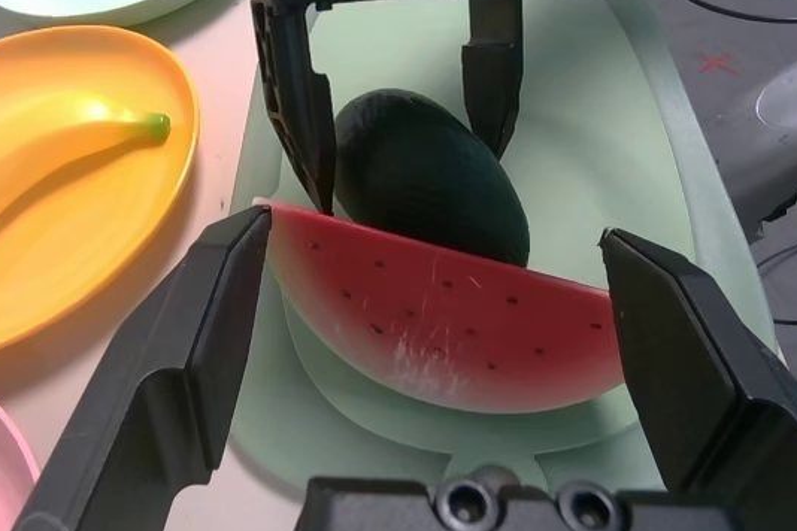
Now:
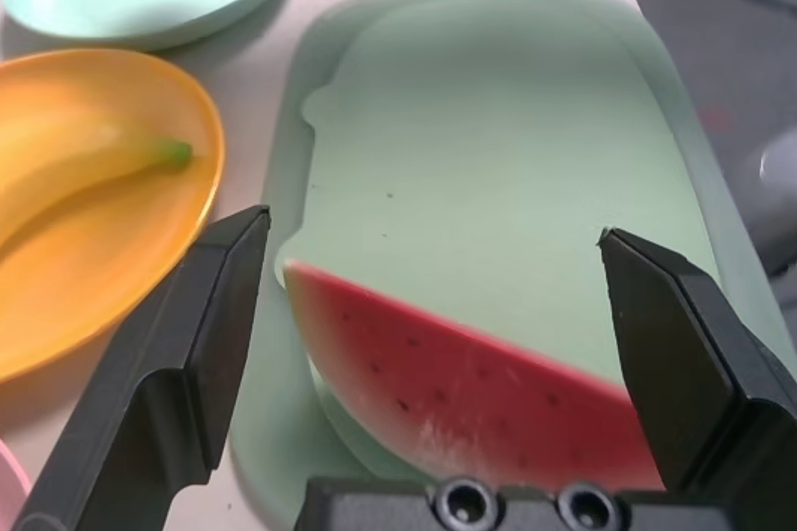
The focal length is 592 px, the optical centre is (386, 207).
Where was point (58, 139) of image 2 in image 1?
[40, 117]
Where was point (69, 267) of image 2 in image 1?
[57, 240]
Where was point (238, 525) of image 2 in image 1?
[221, 473]
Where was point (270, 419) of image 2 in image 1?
[250, 375]
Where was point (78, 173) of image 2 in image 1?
[60, 149]
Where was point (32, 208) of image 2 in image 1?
[18, 185]
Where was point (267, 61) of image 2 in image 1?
[243, 28]
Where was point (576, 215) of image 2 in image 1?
[547, 164]
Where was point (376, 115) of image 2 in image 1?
[350, 75]
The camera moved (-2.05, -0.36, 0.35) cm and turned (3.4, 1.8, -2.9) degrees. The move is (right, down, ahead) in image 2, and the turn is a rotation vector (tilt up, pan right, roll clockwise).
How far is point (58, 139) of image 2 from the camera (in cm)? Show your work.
Match in image 1: (40, 117)
Lens distortion: small
Without the rotation = (40, 117) rotated by (-3.4, -1.8, 2.9) degrees = (22, 133)
Shift in x = 22 − 58 = -36 px
Pixels from centre = 22 − 386 = -364 px
Depth = (focal length × move right − pixels from centre × move ahead) / shift = (592 × (-2.05) − (-364) × 0.35) / (-36) = (-1213.6 − (-127.4)) / (-36) = -1086.2 / (-36) = 30.2 cm
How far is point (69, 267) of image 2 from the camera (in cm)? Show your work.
Match in image 1: (57, 240)
Lens distortion: small
Without the rotation = (57, 240) rotated by (-3.4, -1.8, 2.9) degrees = (29, 259)
Shift in x = 29 − 69 = -40 px
Pixels from centre = 29 − 386 = -357 px
Depth = (focal length × move right − pixels from centre × move ahead) / shift = (592 × (-2.05) − (-357) × 0.35) / (-40) = (-1213.6 − (-124.95)) / (-40) = -1088.65 / (-40) = 27.2 cm
